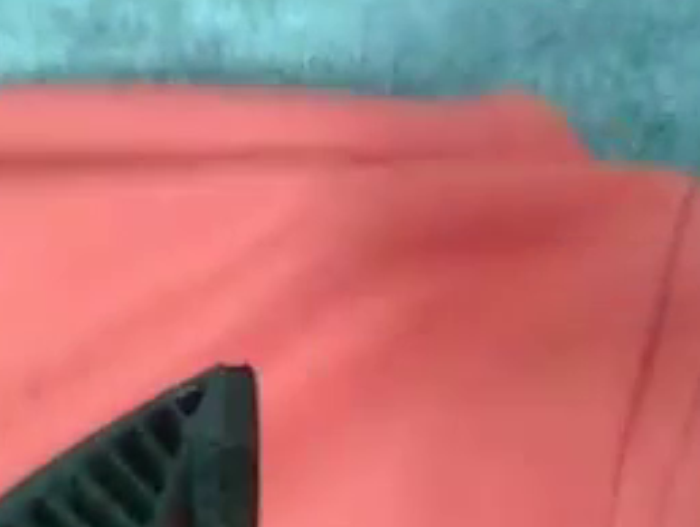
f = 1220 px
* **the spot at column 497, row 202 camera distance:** 172 millimeters
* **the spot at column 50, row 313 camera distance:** 165 millimeters
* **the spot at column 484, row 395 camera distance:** 181 millimeters
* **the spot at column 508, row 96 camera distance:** 178 millimeters
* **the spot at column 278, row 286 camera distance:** 166 millimeters
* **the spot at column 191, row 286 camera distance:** 165 millimeters
